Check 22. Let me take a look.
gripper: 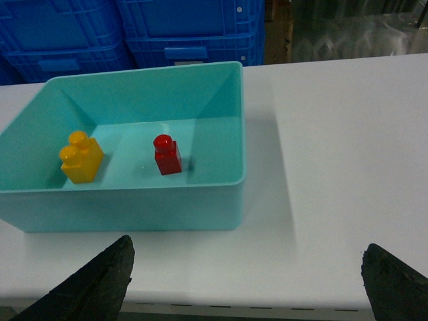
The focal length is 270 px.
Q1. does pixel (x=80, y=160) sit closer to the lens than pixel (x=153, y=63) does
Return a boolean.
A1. True

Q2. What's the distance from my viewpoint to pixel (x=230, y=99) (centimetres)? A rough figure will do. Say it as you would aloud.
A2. Forty-four centimetres

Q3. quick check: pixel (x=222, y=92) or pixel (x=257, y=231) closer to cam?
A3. Pixel (x=257, y=231)

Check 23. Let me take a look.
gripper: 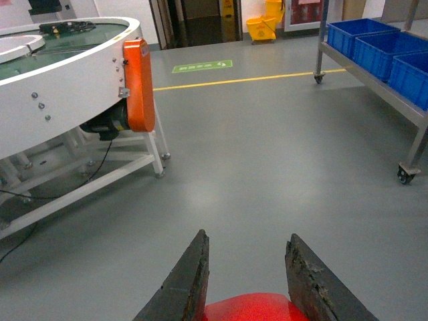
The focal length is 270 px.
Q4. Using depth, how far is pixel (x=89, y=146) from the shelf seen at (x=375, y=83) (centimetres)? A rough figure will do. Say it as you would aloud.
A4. One hundred eighty-eight centimetres

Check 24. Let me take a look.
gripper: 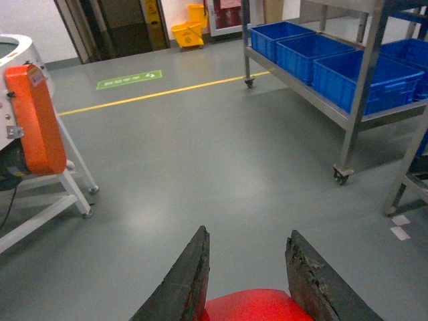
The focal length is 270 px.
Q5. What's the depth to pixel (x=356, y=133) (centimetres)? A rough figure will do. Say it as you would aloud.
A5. One hundred twenty-five centimetres

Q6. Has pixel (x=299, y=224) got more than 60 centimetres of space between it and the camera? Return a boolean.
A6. True

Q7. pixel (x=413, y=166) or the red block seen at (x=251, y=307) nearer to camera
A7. The red block seen at (x=251, y=307)

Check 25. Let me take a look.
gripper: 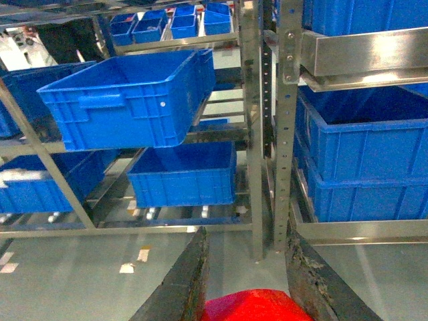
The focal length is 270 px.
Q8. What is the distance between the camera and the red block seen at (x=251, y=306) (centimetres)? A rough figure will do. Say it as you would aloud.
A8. Eight centimetres

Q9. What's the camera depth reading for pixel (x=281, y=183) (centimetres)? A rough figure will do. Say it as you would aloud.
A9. Ninety centimetres

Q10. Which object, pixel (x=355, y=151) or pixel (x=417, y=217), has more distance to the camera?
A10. Pixel (x=417, y=217)

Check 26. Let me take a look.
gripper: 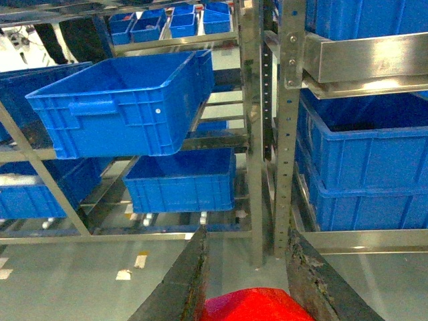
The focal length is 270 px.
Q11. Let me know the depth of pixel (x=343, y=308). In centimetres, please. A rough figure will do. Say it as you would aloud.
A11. Seven centimetres

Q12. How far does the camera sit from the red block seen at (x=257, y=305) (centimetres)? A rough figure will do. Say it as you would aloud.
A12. Eight centimetres

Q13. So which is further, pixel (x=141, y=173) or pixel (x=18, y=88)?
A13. Pixel (x=141, y=173)

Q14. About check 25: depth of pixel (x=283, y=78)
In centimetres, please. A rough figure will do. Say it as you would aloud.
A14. Sixty-eight centimetres

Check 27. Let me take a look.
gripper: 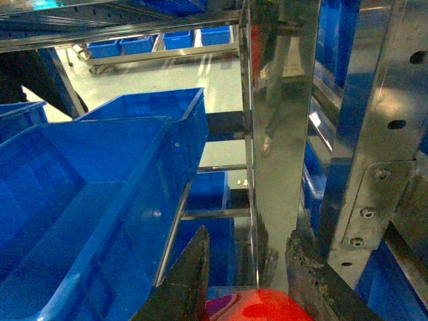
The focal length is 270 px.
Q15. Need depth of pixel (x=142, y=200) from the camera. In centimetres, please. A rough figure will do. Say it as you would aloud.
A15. Thirty-nine centimetres

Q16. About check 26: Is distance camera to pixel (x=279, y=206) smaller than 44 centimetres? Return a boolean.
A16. False

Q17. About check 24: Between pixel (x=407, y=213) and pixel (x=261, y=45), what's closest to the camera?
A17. Pixel (x=407, y=213)

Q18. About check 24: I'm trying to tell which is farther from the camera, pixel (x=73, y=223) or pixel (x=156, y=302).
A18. Pixel (x=73, y=223)

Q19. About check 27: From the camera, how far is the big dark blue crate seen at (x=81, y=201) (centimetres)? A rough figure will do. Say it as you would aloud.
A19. Sixty-one centimetres

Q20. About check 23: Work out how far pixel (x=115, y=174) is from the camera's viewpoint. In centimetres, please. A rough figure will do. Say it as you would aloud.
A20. One hundred fifty-one centimetres

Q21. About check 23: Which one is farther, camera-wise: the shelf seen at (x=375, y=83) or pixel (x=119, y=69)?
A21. The shelf seen at (x=375, y=83)

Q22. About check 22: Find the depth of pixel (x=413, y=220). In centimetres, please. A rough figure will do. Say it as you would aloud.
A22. Thirty-one centimetres

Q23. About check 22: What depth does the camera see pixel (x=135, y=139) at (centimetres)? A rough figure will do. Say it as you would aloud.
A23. Forty-four centimetres

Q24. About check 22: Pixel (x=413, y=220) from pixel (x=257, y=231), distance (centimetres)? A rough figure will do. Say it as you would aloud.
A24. Eighteen centimetres

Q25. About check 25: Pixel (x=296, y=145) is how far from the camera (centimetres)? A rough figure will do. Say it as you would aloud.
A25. One hundred thirteen centimetres

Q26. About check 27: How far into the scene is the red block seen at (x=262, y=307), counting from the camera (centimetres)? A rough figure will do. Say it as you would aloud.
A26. Seven centimetres

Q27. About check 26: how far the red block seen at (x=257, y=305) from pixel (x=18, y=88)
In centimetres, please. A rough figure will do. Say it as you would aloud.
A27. One hundred eleven centimetres

